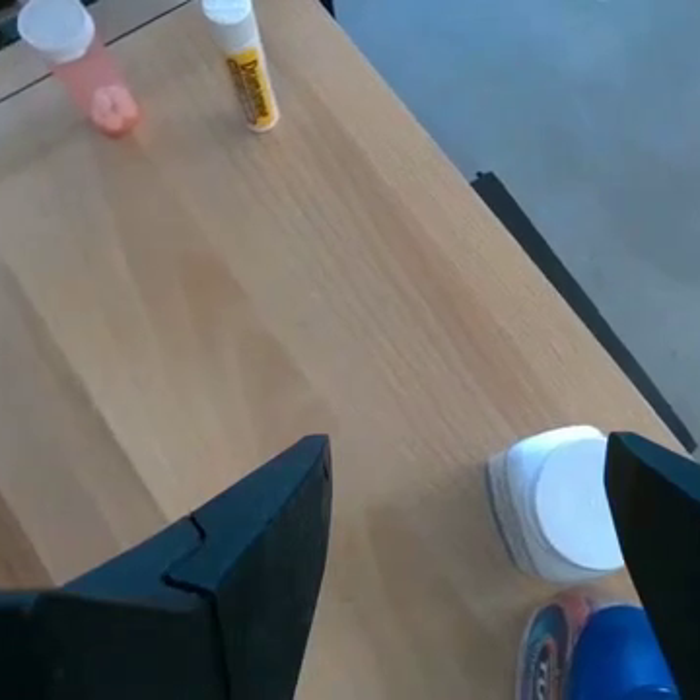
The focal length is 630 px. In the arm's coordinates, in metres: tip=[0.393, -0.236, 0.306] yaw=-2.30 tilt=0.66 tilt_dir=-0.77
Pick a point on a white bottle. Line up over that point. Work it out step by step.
White bottle: at (564, 500)
Where the gripper would land: (431, 510)
Offset right in the image ~ 0.035 m
Offset up in the image ~ -0.002 m
Image right, in the arm's axes = (cos(yaw), sin(yaw)) = (cos(-2.30), sin(-2.30)) = (-0.666, -0.746)
Image up, in the arm's axes = (-sin(yaw), cos(yaw)) = (0.746, -0.666)
Move = offset right * image right + offset up * image up = 0.035 * (-0.666, -0.746) + (-0.002) * (0.746, -0.666) = (-0.025, -0.025) m
New position = tip + move = (0.393, -0.236) + (-0.025, -0.025) = (0.368, -0.261) m
Distance to move = sqrt((-0.025)**2 + (-0.025)**2) = 0.035 m
Lined up already (within 0.02 m)? 0.035 >= 0.02, so no
